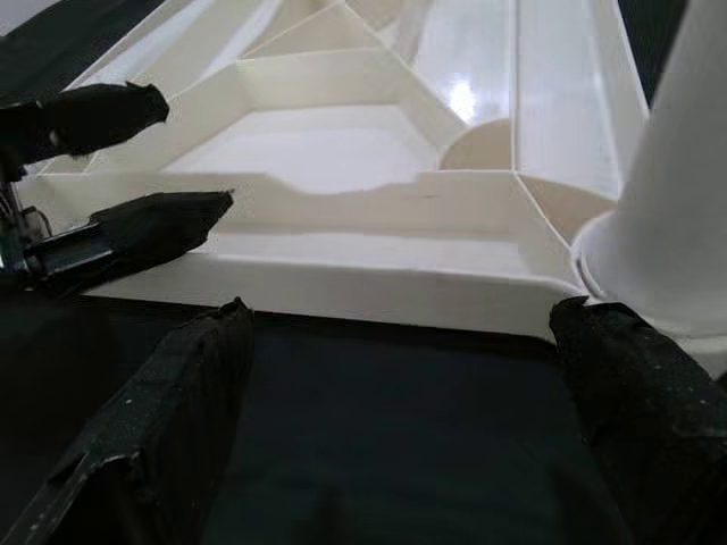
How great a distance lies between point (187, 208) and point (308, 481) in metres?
0.107

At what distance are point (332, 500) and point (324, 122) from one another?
22.1cm

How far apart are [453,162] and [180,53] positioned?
252 mm

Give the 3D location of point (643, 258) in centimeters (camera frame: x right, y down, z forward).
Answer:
(7.9, -0.2, 13.2)

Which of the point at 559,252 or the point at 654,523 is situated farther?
the point at 559,252

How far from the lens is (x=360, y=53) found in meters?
0.279

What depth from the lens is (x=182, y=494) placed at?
6.6 cm

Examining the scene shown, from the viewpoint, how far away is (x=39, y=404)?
0.204 m

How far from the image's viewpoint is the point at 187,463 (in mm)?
68

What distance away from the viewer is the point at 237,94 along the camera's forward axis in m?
0.309

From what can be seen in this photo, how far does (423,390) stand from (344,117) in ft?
0.621

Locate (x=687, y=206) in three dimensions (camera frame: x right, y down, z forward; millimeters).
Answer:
(78, -14, 112)

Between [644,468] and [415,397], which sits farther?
[415,397]

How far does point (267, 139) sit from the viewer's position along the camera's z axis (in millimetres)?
294

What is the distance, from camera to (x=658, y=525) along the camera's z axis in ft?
0.214

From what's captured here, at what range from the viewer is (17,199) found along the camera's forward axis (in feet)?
0.537

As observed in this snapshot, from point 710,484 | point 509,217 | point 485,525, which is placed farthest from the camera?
point 509,217

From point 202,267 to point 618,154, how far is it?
0.615 feet

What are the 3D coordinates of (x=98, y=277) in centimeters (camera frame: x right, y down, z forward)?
(-9.2, 0.4, 15.7)

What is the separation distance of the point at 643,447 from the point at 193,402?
67mm

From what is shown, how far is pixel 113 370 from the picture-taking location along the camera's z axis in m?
0.204

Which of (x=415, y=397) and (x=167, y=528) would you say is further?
(x=415, y=397)

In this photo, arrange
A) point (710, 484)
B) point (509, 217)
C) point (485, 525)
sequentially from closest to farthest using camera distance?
point (710, 484) → point (485, 525) → point (509, 217)
